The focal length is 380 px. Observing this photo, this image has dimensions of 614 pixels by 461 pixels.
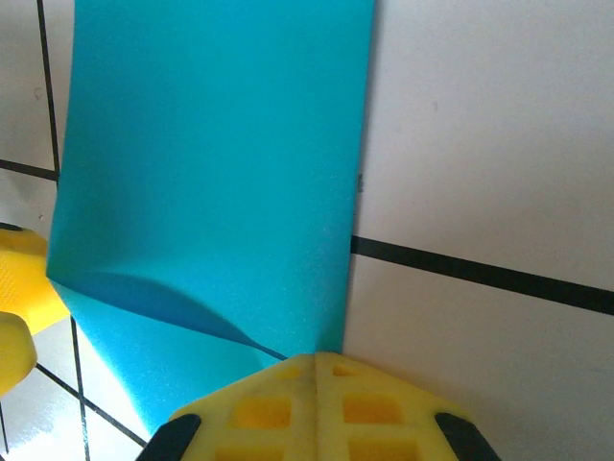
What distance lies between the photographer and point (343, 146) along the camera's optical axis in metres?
0.080

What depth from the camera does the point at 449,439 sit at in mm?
56

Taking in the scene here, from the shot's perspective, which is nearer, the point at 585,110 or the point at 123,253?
the point at 585,110

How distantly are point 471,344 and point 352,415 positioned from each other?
2.7 cm

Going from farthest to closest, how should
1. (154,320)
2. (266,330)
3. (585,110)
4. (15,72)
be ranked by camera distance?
1. (15,72)
2. (154,320)
3. (266,330)
4. (585,110)

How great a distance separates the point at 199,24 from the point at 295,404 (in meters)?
0.090

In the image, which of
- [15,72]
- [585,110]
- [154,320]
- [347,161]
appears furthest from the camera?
[15,72]

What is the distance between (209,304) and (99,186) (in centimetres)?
5.9

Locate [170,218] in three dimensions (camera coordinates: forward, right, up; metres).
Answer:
(0.112, -0.040, 0.005)

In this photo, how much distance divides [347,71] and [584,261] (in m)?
0.055

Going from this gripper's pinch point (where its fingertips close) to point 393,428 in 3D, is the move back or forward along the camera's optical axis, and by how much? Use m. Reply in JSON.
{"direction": "back", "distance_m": 0.034}

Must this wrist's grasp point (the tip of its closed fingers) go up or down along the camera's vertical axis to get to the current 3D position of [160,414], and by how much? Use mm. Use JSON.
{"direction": "down", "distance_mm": 31}

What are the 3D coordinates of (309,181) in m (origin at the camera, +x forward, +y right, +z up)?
(0.085, 0.001, 0.012)

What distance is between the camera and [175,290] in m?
0.116

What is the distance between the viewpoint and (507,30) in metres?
0.061

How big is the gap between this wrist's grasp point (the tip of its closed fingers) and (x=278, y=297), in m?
0.021

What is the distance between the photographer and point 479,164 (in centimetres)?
6.7

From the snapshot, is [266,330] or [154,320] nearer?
[266,330]

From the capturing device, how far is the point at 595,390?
0.065 metres

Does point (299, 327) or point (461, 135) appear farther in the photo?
point (299, 327)

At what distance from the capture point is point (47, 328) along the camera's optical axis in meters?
0.177

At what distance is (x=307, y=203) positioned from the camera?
0.285ft

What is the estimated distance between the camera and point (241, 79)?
0.090 m

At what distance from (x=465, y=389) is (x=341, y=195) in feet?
0.156

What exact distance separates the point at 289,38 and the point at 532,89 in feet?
0.162

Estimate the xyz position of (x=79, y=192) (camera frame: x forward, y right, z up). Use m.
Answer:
(0.135, -0.082, 0.015)

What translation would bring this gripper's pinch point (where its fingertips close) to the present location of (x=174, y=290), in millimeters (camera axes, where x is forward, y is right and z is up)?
(23, -43, 17)
